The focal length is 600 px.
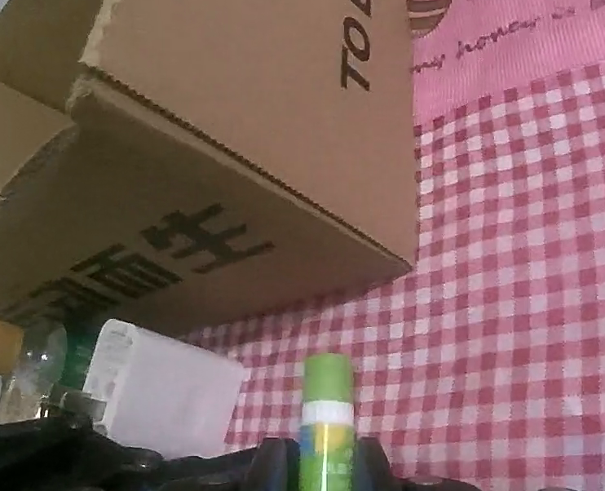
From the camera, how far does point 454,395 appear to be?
0.403 ft

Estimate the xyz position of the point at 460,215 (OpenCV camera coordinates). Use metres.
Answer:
(0.037, -0.007, 0.141)

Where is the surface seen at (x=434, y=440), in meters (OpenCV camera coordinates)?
(0.028, 0.041, 0.122)

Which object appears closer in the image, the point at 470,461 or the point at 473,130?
the point at 470,461

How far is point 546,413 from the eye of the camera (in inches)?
4.23

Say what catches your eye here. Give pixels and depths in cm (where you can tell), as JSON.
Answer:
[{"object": "cardboard box", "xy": [203, 119]}, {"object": "green tube", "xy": [325, 453], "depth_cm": 12.5}]

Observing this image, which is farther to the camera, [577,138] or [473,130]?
[473,130]

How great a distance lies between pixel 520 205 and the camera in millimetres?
130

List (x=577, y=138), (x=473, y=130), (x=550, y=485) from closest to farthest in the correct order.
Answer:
(x=550, y=485), (x=577, y=138), (x=473, y=130)

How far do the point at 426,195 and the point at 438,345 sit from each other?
4.0cm

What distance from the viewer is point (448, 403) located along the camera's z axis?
0.405 ft

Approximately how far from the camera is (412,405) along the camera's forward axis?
0.129 m

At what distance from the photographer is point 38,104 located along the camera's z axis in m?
0.403

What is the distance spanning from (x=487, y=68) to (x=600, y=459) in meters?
0.102

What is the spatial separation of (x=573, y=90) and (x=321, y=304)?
0.086 meters

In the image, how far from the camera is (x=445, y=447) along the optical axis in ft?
0.391

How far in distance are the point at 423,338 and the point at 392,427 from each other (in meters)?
0.021

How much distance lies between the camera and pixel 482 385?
11.9 centimetres
